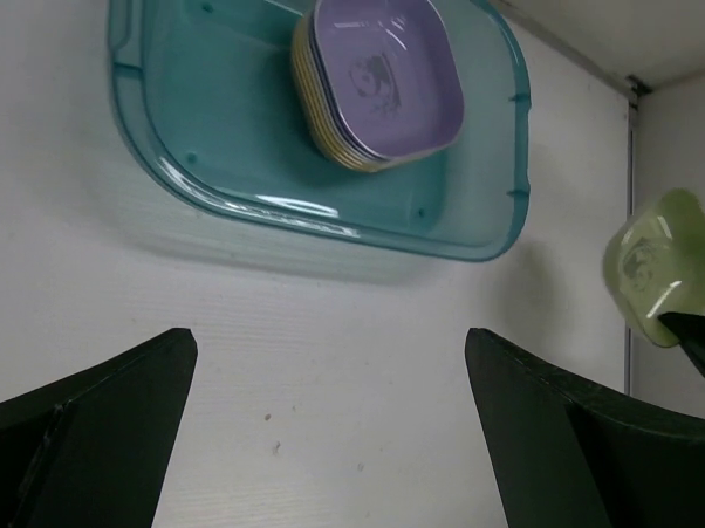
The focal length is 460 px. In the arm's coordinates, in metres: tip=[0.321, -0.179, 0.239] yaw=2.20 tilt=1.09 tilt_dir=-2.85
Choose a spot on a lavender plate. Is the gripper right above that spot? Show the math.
Lavender plate: pixel (385, 53)
Going straight down, the gripper lands at: (176, 335)
Gap right in the image: about 0.159 m
Gap up in the image: about 0.245 m
Image right, in the arm's axes = (cos(yaw), sin(yaw)) = (cos(2.20), sin(2.20)) = (-0.589, 0.808)
Image up, in the arm's axes = (-sin(yaw), cos(yaw)) = (-0.808, -0.589)
Move = gap right * image right + gap up * image up = 0.159 * (-0.589, 0.808) + 0.245 * (-0.808, -0.589) = (-0.292, -0.016) m
Goal = tip + move = (0.321, -0.179) + (-0.292, -0.016) = (0.029, -0.195) m
Distance to move = sqrt((-0.292)^2 + (-0.016)^2) = 0.292 m
Lined up (within 0.02 m)? 0.292 >= 0.02, so no
